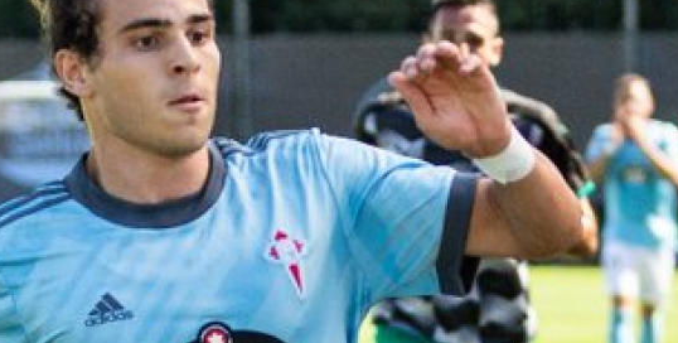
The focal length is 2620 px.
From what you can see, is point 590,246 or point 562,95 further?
point 562,95

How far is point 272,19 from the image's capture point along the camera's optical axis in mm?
37559

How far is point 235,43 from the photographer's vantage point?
33.3 metres

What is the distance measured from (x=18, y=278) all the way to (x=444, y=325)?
4654mm

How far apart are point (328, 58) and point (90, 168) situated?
91.5 feet

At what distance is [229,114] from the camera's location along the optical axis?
32972mm

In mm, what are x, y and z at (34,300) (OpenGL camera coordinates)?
(-537, -228, -4614)

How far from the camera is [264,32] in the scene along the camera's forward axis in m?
37.6

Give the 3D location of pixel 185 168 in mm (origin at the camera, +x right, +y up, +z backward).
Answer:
(-273, 6, -4667)

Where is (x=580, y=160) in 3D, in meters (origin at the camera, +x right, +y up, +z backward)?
(0.84, 0.04, -9.10)

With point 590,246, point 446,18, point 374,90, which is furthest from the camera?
point 374,90

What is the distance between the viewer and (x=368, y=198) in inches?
187

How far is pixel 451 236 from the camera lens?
470 cm

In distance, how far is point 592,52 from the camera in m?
31.9

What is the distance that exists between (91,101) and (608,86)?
27.3m

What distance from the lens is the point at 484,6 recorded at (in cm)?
936

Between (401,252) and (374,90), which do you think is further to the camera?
(374,90)

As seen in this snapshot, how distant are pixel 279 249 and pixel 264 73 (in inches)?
1112

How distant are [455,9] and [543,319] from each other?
635 inches

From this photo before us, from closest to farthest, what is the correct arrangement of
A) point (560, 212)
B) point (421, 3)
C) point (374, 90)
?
1. point (560, 212)
2. point (374, 90)
3. point (421, 3)

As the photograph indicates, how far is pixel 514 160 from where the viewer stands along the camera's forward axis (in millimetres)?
4441

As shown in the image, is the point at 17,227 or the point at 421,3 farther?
the point at 421,3

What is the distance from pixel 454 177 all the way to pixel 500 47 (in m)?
4.54
